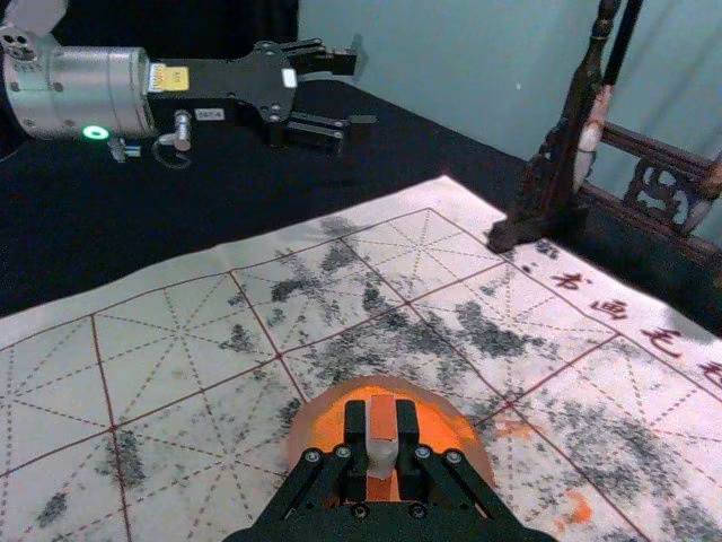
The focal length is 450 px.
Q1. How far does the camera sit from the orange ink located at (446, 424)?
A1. Around 22.1 cm.

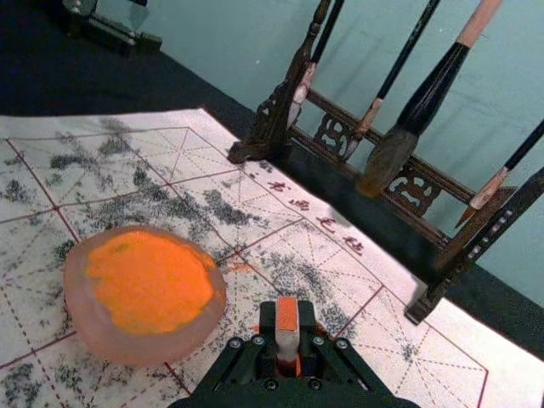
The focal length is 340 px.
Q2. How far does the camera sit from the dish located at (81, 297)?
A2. Around 18.5 cm.

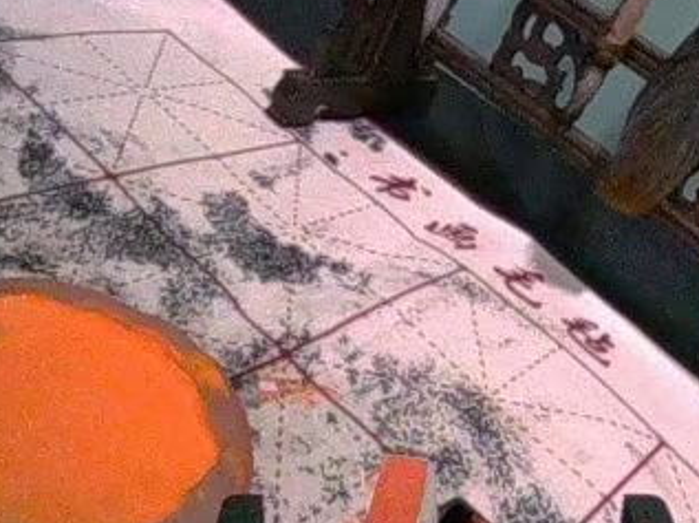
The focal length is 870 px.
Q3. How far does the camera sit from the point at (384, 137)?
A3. Around 42.1 cm.

